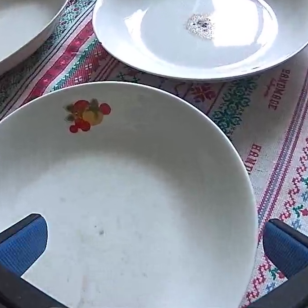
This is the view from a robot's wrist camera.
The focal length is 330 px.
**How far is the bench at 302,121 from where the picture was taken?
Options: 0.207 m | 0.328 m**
0.207 m

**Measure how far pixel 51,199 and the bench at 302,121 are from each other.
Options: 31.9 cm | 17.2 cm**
17.2 cm

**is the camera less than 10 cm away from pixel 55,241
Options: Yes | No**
No

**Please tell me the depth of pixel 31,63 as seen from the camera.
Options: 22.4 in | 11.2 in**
11.2 in

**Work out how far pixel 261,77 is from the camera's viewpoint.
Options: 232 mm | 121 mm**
232 mm

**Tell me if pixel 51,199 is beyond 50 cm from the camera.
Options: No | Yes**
No

